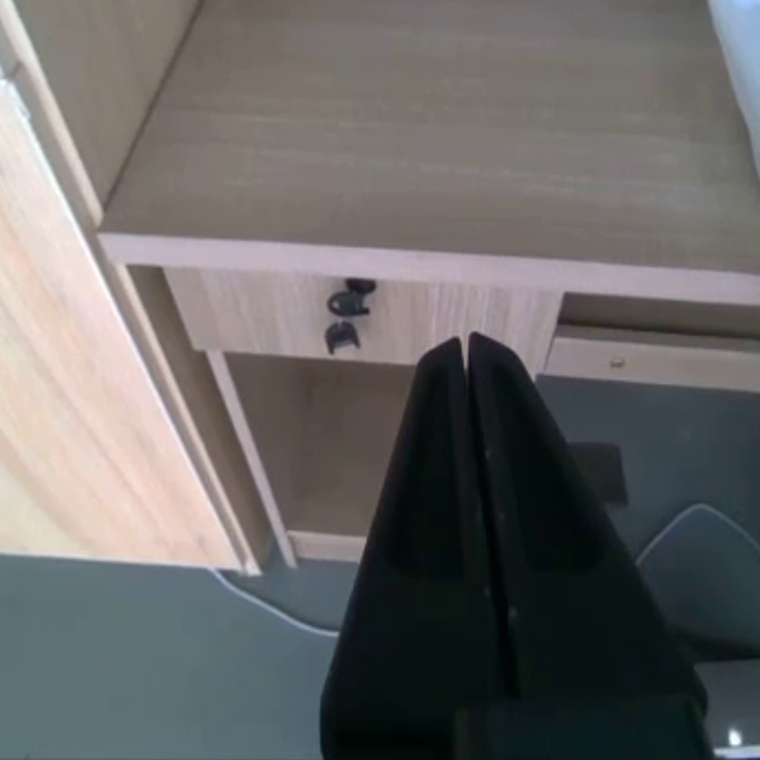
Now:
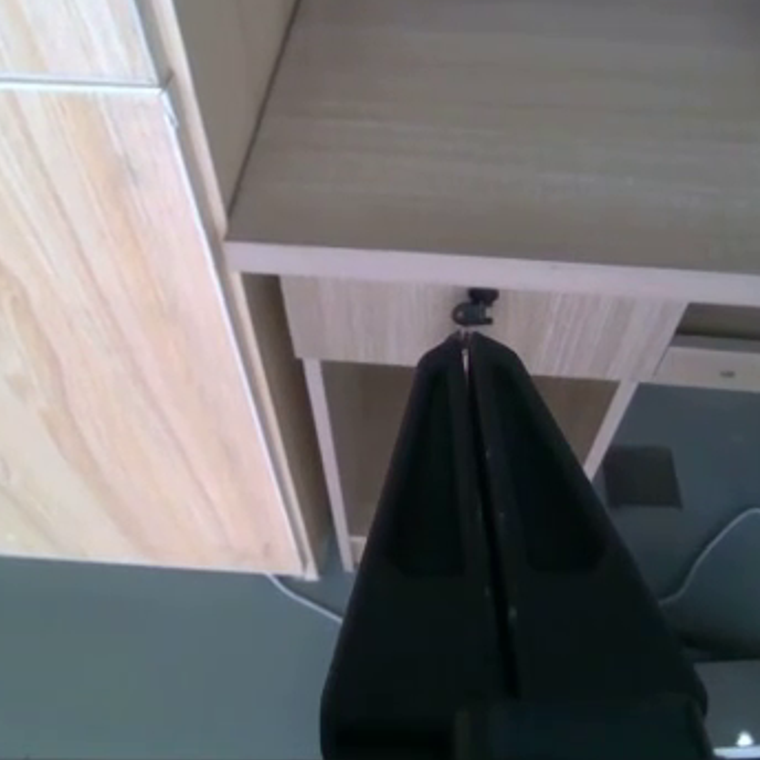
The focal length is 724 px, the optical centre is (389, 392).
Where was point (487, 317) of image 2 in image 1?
[363, 307]
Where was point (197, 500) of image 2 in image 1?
[123, 493]
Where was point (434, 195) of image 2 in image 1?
[311, 186]
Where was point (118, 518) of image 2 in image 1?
[49, 511]
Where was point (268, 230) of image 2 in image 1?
[143, 221]
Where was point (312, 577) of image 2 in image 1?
[255, 572]
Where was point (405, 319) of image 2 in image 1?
[291, 309]
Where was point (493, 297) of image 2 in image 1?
[370, 287]
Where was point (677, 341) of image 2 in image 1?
[562, 331]
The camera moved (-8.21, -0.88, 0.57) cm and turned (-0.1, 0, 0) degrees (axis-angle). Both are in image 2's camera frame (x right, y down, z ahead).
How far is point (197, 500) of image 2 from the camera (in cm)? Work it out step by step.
In image 1: (123, 493)
Lens distortion: small
Corrected for the turn = (123, 493) rotated by (0.1, 0, 0) degrees = (123, 492)
Parallax in x = 123 - 197 = -74 px
Pixels from centre = 123 - 389 = -266 px
Depth = (focal length · move right - pixels from centre · move ahead) / parallax = (724 · (-8.21) - (-266) · 0.57) / (-74) = (-5944.04 - (-151.62)) / (-74) = -5792.42 / (-74) = 78.3 cm
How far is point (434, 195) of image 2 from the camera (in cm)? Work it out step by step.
In image 1: (311, 186)
Lens distortion: small
Corrected for the turn = (311, 186) rotated by (0.1, 0, 0) degrees = (311, 185)
Parallax in x = 311 - 434 = -123 px
Pixels from centre = 311 - 389 = -78 px
Depth = (focal length · move right - pixels from centre · move ahead) / parallax = (724 · (-8.21) - (-78) · 0.57) / (-123) = (-5944.04 - (-44.46)) / (-123) = -5899.58 / (-123) = 48.0 cm
